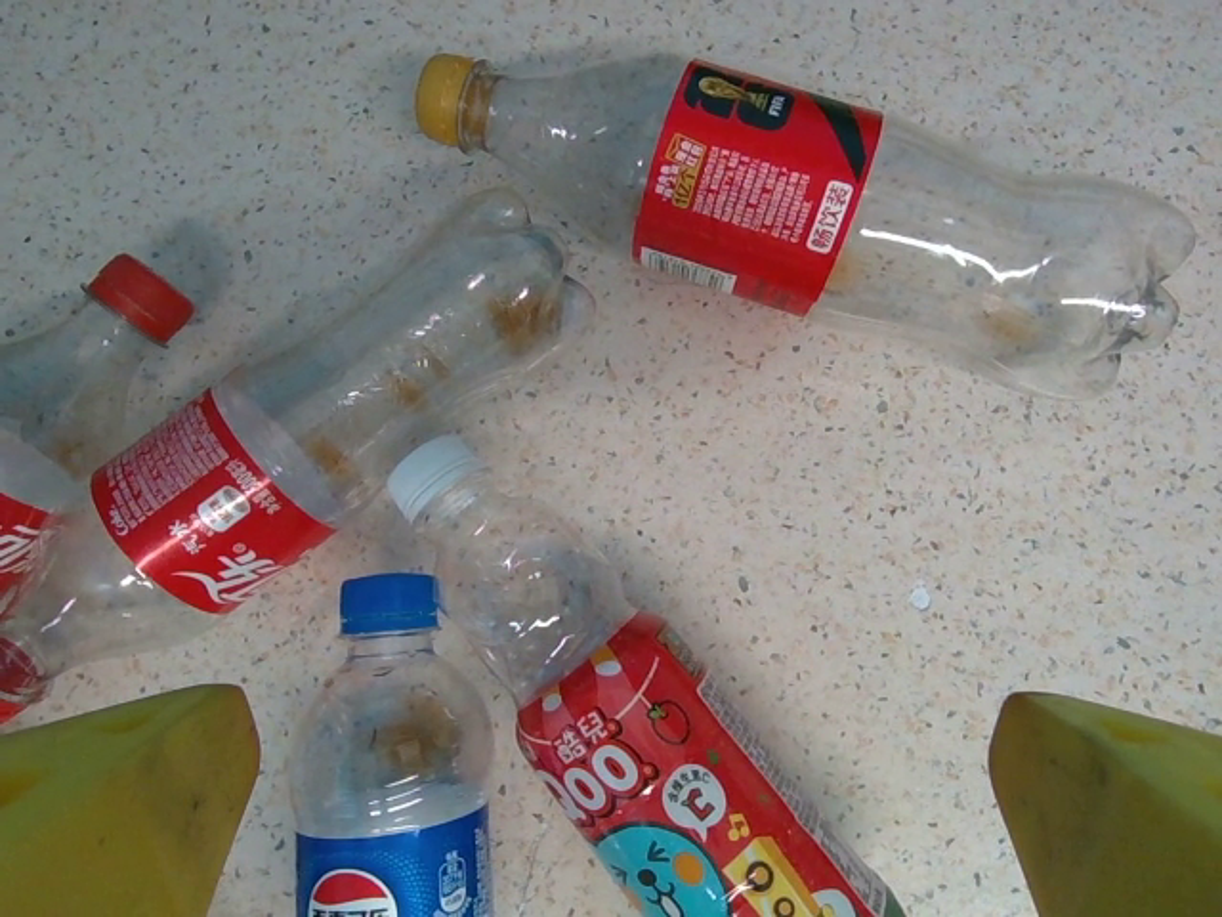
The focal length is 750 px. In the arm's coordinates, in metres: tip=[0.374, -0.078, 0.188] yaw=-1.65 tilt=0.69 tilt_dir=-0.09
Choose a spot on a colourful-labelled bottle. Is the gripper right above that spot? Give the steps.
Colourful-labelled bottle: pixel (659, 755)
Spot straight below the gripper: (620, 671)
Error right in the image ≈ 0.011 m
Error up in the image ≈ -0.022 m
Image right, in the arm's axes = (cos(yaw), sin(yaw)) = (cos(-1.65), sin(-1.65)) = (-0.079, -0.997)
Image up, in the arm's axes = (-sin(yaw), cos(yaw)) = (0.997, -0.079)
Move = error right · image right + error up · image up = 0.011 · (-0.079, -0.997) + (-0.022) · (0.997, -0.079) = (-0.023, -0.009) m
New position = tip + move = (0.374, -0.078) + (-0.023, -0.009) = (0.351, -0.087) m
Length of the move = √((-0.023)² + (-0.009)²) = 0.025 m
Lined up (within 0.02 m)? 0.025 ≥ 0.02, so no
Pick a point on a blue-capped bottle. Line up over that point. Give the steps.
Blue-capped bottle: pixel (392, 765)
Spot straight below the gripper: (620, 671)
Error right in the image ≈ -0.065 m
Error up in the image ≈ -0.027 m
Image right, in the arm's axes = (cos(yaw), sin(yaw)) = (cos(-1.65), sin(-1.65)) = (-0.079, -0.997)
Image up, in the arm's axes = (-sin(yaw), cos(yaw)) = (0.997, -0.079)
Move = error right · image right + error up · image up = -0.065 · (-0.079, -0.997) + (-0.027) · (0.997, -0.079) = (-0.022, 0.067) m
New position = tip + move = (0.374, -0.078) + (-0.022, 0.067) = (0.352, -0.011) m
Length of the move = √((-0.022)² + 0.067²) = 0.071 m
Lined up already (within 0.02 m)? 0.071 ≥ 0.02, so no
